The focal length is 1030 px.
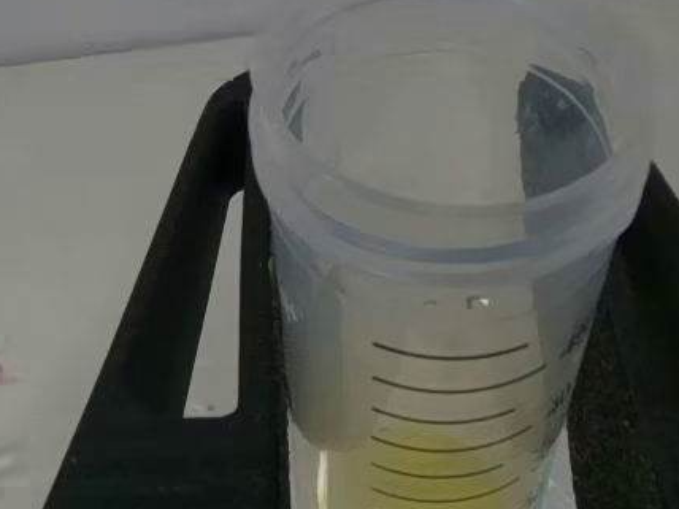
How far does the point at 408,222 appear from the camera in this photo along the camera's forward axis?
3.40 inches

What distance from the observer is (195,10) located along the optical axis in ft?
1.301

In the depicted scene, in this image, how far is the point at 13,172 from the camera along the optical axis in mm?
367

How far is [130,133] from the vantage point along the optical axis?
1.243 feet

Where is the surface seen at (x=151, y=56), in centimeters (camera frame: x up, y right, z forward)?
(8.0, -7.5, 40.4)

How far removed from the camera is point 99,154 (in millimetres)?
373

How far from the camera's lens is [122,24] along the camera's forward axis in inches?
15.54

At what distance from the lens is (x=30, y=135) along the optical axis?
377 mm

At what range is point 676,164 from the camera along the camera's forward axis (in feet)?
1.237

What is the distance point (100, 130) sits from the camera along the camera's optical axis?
14.95 inches
